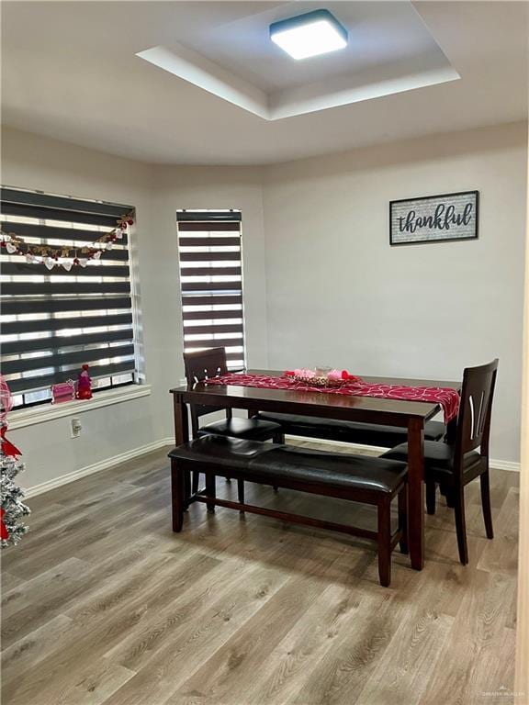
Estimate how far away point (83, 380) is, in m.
3.818
